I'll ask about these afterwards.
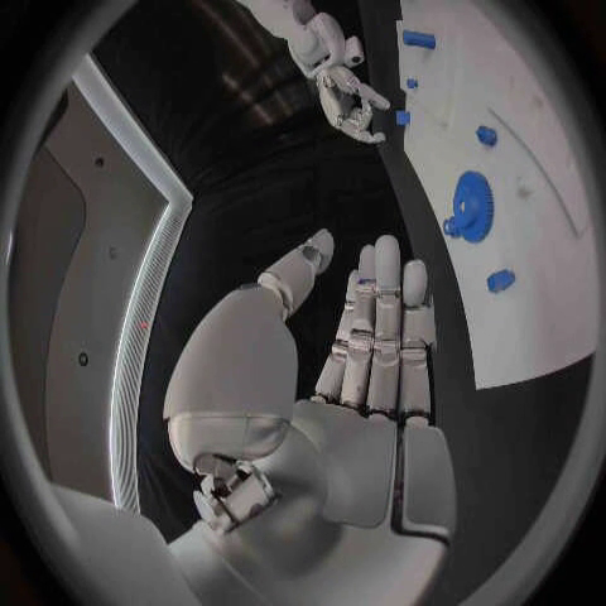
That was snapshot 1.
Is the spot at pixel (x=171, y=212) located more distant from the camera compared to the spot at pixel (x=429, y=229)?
yes

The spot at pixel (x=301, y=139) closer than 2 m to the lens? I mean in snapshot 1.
yes

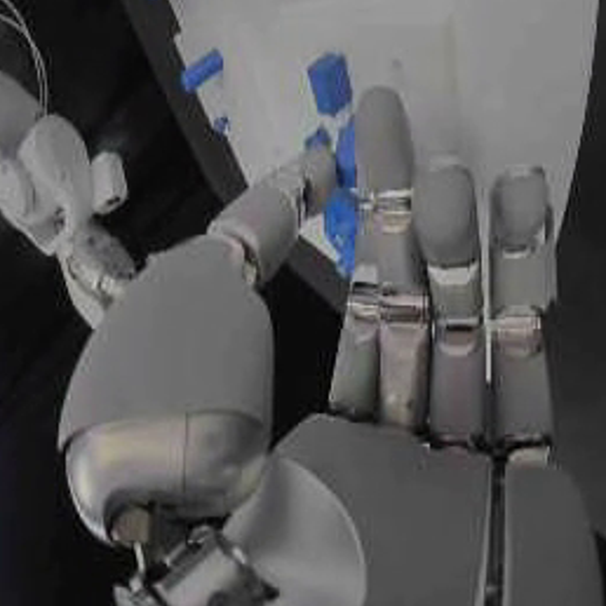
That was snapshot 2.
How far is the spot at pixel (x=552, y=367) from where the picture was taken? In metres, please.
0.172

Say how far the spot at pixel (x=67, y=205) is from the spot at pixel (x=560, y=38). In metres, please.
0.414

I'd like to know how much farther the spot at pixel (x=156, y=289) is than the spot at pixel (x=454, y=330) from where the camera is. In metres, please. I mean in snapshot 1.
0.930

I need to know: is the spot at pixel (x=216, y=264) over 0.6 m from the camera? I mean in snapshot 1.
yes

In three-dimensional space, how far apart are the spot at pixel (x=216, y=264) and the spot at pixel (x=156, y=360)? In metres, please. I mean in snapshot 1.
0.779

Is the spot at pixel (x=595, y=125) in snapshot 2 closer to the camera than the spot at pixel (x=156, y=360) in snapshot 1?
yes

